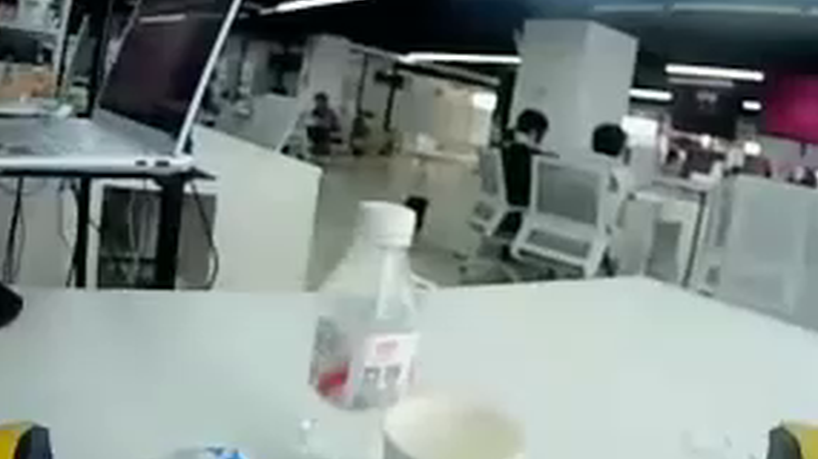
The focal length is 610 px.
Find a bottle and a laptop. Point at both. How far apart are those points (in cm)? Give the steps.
Bottle: pixel (363, 354), depth ≈ 32.6 cm
Laptop: pixel (185, 12), depth ≈ 76.1 cm
Offset in the image plane ≈ 40.8 cm
Depth offset = 76.1 - 32.6 = 43.5 cm
Total distance = sqrt(offset in the image plane^2 + depth offset^2) = sqrt(40.8^2 + 43.5^2) = 59.6 cm
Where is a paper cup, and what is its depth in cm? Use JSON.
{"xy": [452, 454], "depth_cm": 26.4}
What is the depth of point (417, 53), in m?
5.46
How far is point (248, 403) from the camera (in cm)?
43.4
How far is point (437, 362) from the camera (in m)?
0.58
